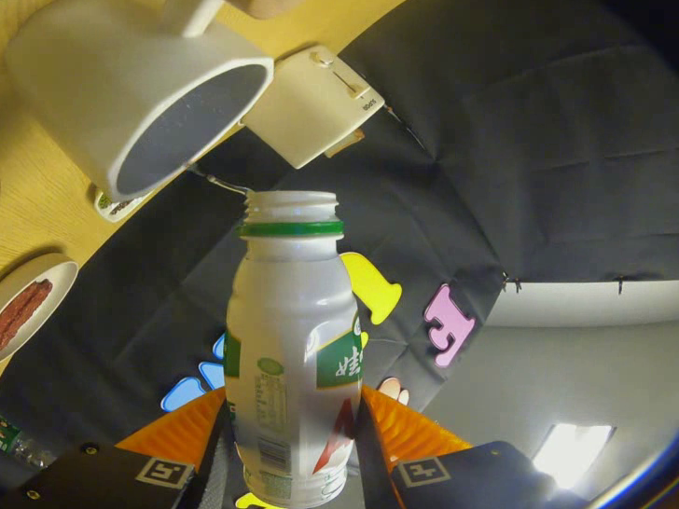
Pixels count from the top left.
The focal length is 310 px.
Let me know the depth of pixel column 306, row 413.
3.7 inches.

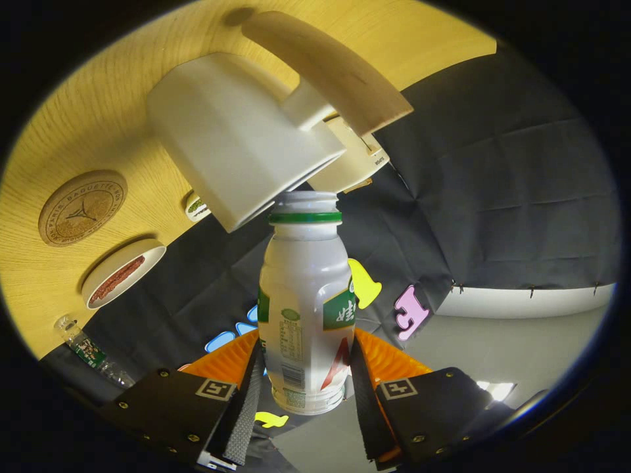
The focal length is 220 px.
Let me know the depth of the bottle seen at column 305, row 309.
3.6 inches.

